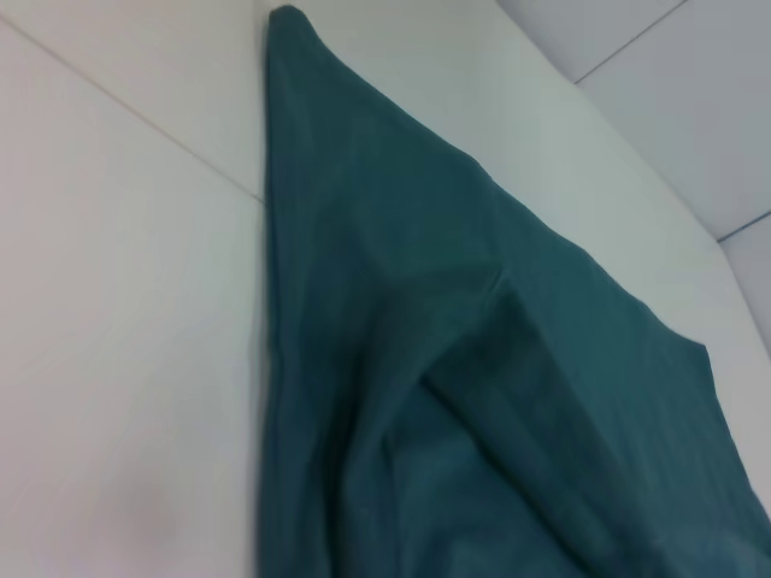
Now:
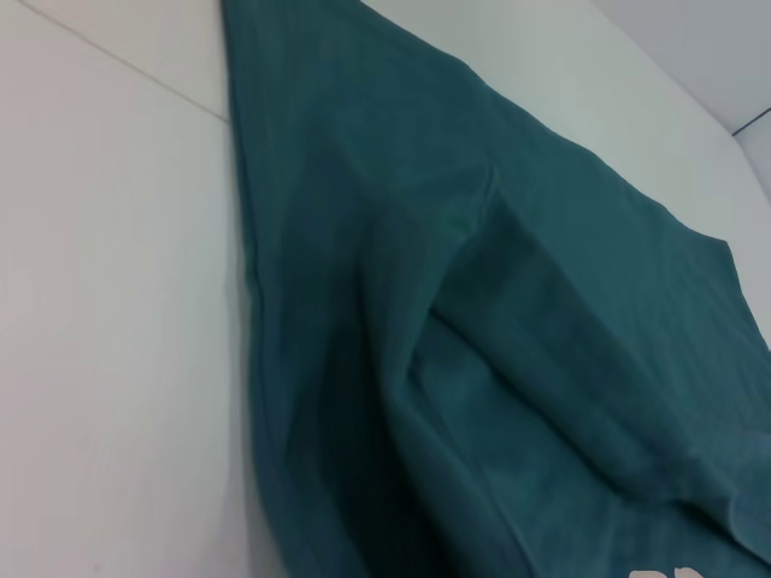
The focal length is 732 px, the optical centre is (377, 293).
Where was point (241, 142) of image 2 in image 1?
[273, 220]
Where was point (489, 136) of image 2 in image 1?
[492, 229]
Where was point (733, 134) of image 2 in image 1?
[718, 241]
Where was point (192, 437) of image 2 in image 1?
[211, 486]
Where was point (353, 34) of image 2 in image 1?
[378, 127]
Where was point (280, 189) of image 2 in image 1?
[304, 265]
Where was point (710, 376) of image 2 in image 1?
[680, 473]
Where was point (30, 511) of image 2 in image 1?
[72, 539]
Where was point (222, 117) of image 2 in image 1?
[258, 197]
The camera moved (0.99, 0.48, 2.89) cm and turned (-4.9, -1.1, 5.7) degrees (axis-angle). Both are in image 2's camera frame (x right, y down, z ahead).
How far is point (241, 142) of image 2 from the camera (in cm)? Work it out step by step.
Match in image 1: (273, 220)
Lens distortion: small
Corrected for the turn = (273, 220) rotated by (4.9, 1.1, -5.7) degrees = (276, 167)
Disparity in x = 276 − 241 = 35 px
Pixels from centre = 276 − 377 = -101 px
Depth = (focal length × move right − pixels from centre × move ahead) / disparity = (732 × 0.99 − (-101) × 2.89) / 35 = (724.68 − (-291.89)) / 35 = 1016.57 / 35 = 29.0 cm
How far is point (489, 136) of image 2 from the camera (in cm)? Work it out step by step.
Match in image 1: (492, 229)
Lens distortion: small
Corrected for the turn = (492, 229) rotated by (4.9, 1.1, -5.7) degrees = (498, 153)
Disparity in y = 153 − 136 = 17 px
Pixels from centre = 153 − 293 = -140 px
Depth = (focal length × move down − pixels from centre × move ahead) / disparity = (732 × 0.48 − (-140) × 2.89) / 17 = (351.36 − (-404.6)) / 17 = 755.96 / 17 = 44.5 cm
